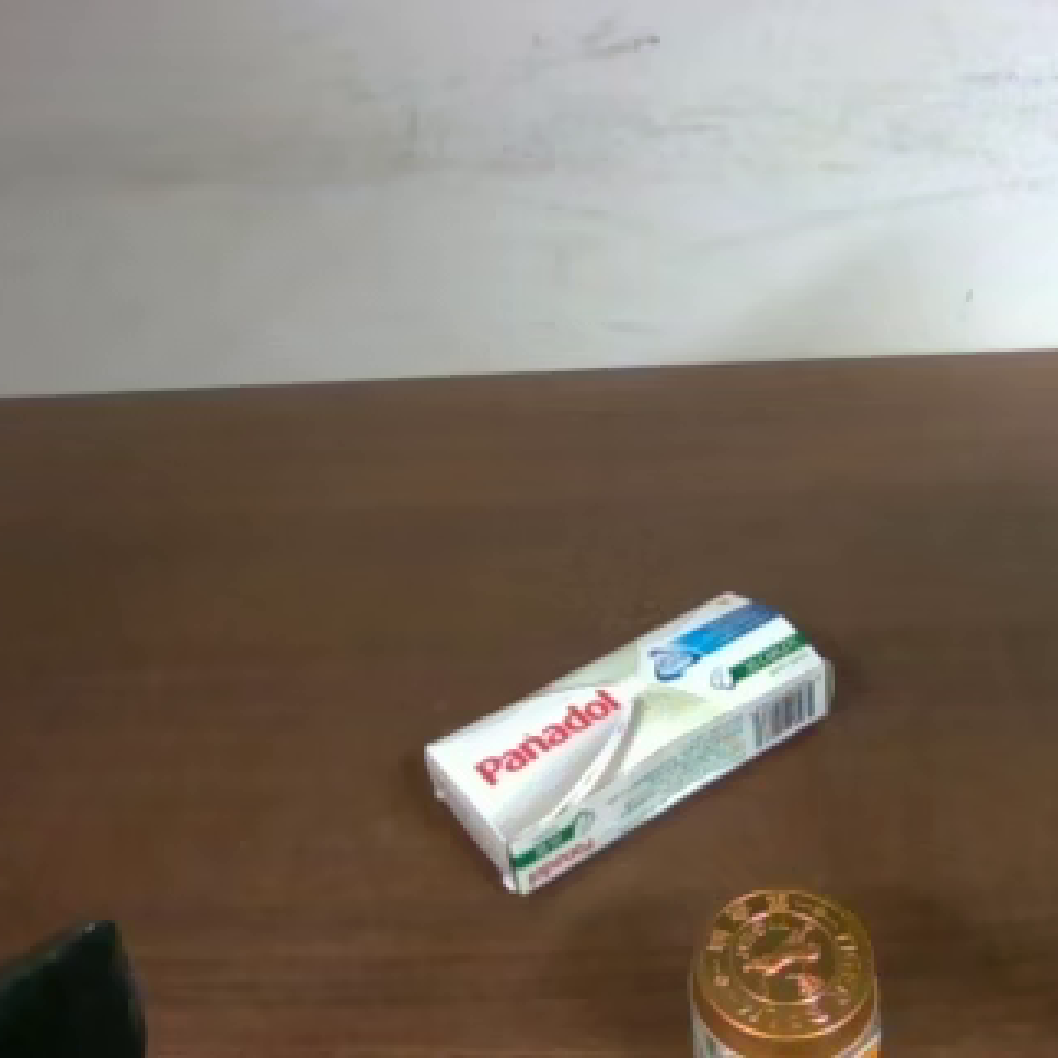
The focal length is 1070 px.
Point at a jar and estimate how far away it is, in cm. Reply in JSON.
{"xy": [780, 970], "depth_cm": 22.4}
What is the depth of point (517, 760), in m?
0.314
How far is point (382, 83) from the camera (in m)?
0.542
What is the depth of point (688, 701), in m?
0.332
